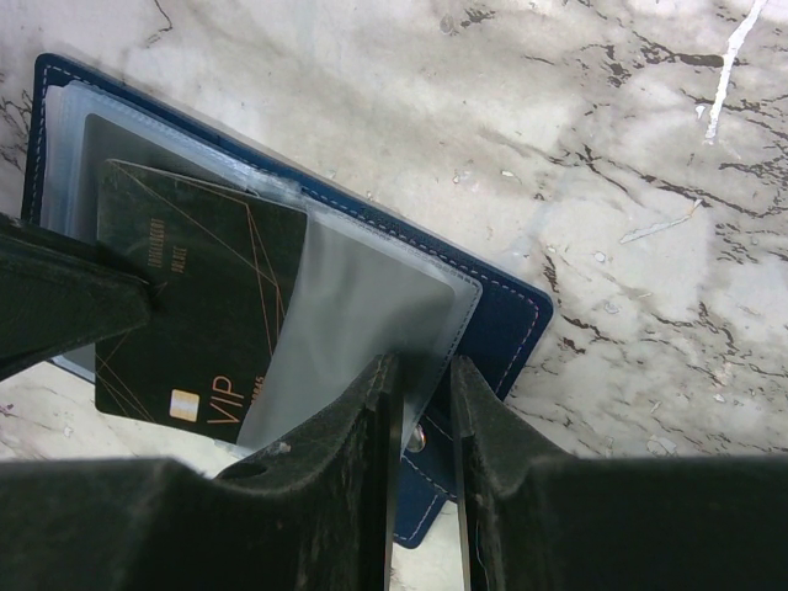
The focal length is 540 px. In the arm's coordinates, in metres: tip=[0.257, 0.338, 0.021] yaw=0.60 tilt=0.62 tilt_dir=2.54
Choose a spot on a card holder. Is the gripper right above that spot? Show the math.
Card holder: at (507, 319)
Going straight down, the gripper lands at: (427, 362)
Gap right in the image ≈ 0.022 m
Gap up in the image ≈ 0.014 m
Image right, in the arm's axes = (cos(yaw), sin(yaw)) = (cos(0.60), sin(0.60)) = (0.825, 0.565)
Image up, in the arm's axes = (-sin(yaw), cos(yaw)) = (-0.565, 0.825)
Move = gap right × image right + gap up × image up = 0.022 × (0.825, 0.565) + 0.014 × (-0.565, 0.825) = (0.010, 0.024) m
New position = tip + move = (0.257, 0.338) + (0.010, 0.024) = (0.267, 0.362) m
Length of the move = √(0.010² + 0.024²) = 0.026 m
Lined up (within 0.02 m)? 0.026 ≥ 0.02, so no
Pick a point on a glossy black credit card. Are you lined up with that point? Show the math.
Glossy black credit card: at (211, 240)
Going straight down, the gripper lands at: (427, 362)
Gap right in the image ≈ -0.058 m
Gap up in the image ≈ 0.035 m
Image right, in the arm's axes = (cos(yaw), sin(yaw)) = (cos(0.60), sin(0.60)) = (0.825, 0.565)
Image up, in the arm's axes = (-sin(yaw), cos(yaw)) = (-0.565, 0.825)
Move = gap right × image right + gap up × image up = -0.058 × (0.825, 0.565) + 0.035 × (-0.565, 0.825) = (-0.068, -0.004) m
New position = tip + move = (0.257, 0.338) + (-0.068, -0.004) = (0.189, 0.334) m
Length of the move = √((-0.068)² + (-0.004)²) = 0.068 m
Lined up (within 0.02 m)? 0.068 ≥ 0.02, so no
